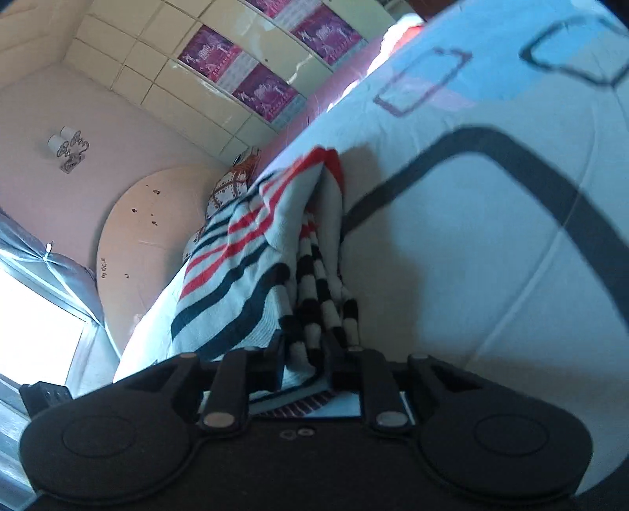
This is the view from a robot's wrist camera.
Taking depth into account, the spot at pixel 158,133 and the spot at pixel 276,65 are 1.2 m apart.
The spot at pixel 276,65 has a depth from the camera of 2.0 m.
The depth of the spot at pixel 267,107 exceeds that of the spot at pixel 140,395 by 2.2 m.
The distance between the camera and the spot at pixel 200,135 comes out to 2.4 m.
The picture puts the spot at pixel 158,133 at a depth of 2.1 m.
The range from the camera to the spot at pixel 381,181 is 0.2 m.
